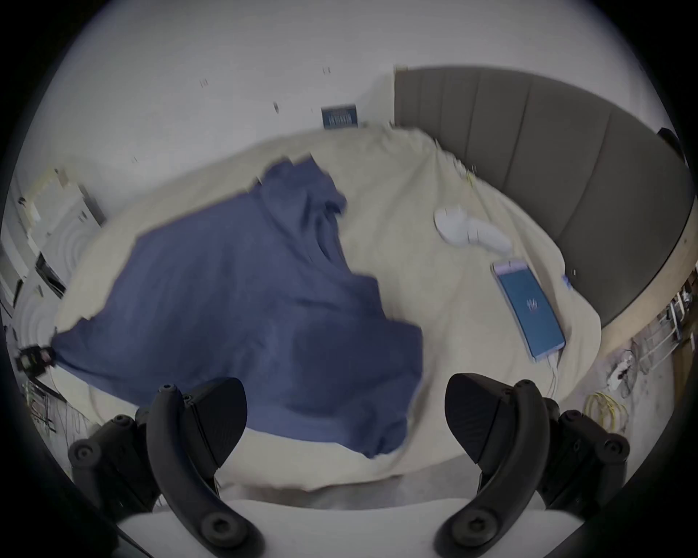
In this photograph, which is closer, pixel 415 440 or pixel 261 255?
pixel 415 440

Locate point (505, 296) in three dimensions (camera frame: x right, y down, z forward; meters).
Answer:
(0.206, 0.022, 0.223)

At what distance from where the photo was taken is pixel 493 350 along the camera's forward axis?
7.41 inches

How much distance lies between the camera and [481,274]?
248mm

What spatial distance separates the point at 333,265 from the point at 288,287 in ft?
0.206

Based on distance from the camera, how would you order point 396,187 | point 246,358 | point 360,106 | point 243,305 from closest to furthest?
point 246,358 → point 243,305 → point 396,187 → point 360,106

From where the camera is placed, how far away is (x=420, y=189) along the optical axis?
35.0 cm

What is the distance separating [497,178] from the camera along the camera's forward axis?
0.329 m

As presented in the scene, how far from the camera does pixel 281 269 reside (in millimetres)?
263

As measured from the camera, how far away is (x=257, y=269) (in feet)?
0.890

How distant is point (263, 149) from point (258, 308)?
2.307 ft

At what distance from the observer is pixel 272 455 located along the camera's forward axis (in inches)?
5.93

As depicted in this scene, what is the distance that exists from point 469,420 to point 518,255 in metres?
0.302

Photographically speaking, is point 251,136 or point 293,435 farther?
point 251,136

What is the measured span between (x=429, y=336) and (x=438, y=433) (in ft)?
0.344

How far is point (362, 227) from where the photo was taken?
1.005ft

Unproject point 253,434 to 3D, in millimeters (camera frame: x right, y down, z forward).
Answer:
(-99, 161, 161)

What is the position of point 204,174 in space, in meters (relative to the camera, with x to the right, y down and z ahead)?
(-0.549, -0.400, 0.591)

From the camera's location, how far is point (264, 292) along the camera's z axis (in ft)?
0.817

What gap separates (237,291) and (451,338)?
272 mm

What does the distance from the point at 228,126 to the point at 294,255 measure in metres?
1.059

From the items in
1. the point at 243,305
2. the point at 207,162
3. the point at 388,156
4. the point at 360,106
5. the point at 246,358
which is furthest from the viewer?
the point at 360,106

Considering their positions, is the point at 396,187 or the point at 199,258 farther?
the point at 396,187
